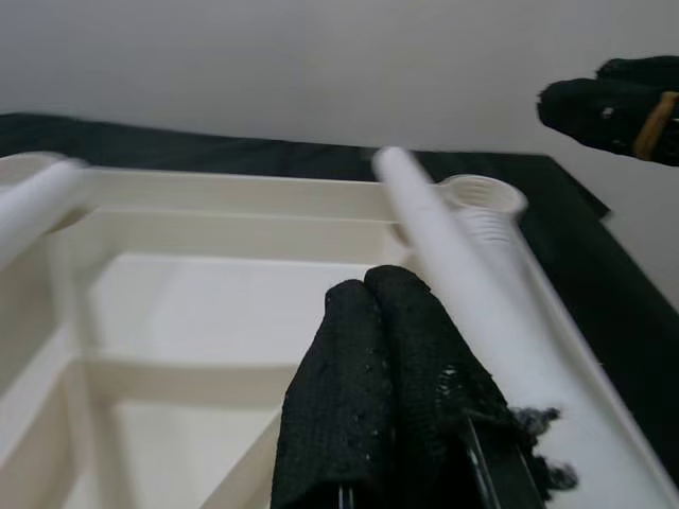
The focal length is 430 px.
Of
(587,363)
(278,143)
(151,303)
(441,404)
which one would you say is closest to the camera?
(441,404)

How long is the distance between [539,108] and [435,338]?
0.171 meters

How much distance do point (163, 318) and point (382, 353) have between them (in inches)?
8.27

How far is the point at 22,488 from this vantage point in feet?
0.531

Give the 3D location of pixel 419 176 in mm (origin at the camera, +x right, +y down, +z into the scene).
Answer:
(51, -49, 281)

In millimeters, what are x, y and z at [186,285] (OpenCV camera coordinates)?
(-97, 21, 270)

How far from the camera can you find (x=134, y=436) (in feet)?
0.593

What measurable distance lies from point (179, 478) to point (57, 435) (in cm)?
5.7

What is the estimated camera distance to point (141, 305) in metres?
0.251

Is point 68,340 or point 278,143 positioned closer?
point 68,340

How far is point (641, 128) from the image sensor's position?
17.0 centimetres

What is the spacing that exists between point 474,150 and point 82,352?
38.0cm

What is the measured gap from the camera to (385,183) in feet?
0.915

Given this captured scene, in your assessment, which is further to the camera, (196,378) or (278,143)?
(278,143)

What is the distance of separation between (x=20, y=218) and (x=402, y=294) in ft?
0.657

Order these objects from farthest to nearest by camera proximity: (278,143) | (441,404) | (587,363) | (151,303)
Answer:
(278,143)
(151,303)
(587,363)
(441,404)

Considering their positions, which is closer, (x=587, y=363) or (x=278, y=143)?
(x=587, y=363)

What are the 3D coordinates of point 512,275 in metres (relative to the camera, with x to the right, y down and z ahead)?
(0.088, 0.012, 0.221)

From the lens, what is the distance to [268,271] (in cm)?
28.0

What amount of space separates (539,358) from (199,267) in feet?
0.679

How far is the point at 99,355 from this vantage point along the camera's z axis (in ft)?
0.697

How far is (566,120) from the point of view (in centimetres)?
19.0

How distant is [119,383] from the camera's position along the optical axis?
20.0 cm
